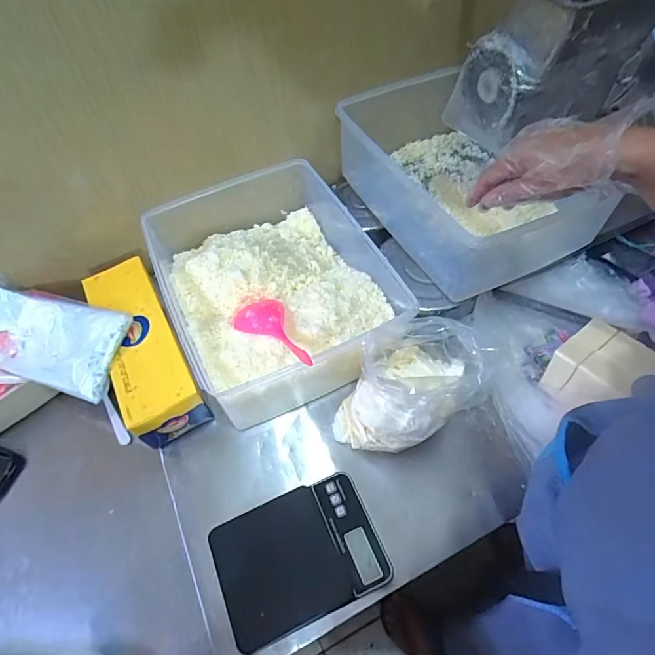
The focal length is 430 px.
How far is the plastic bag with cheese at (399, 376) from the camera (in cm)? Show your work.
Edge pixels: (333, 433), (477, 345)
Real size ~ 20.6 cm
Size in pixels = sqrt((477 - 333)**2 + (433 - 345)**2) = 169 px
Depth = focal length * real size / size in pixels = 430 * 20.6 / 169 = 52.4 cm
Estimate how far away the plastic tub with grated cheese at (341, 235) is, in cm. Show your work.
Edge pixels: (234, 179), (330, 393)
Real size ~ 35.1 cm
Size in pixels = sqrt((330 - 234)**2 + (393 - 179)**2) = 235 px
Depth = focal length * real size / size in pixels = 430 * 35.1 / 235 = 64.2 cm
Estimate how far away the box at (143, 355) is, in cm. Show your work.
Edge pixels: (102, 270), (178, 438)
Real size ~ 26.6 cm
Size in pixels = sqrt((178 - 102)**2 + (438 - 270)**2) = 184 px
Depth = focal length * real size / size in pixels = 430 * 26.6 / 184 = 62.2 cm
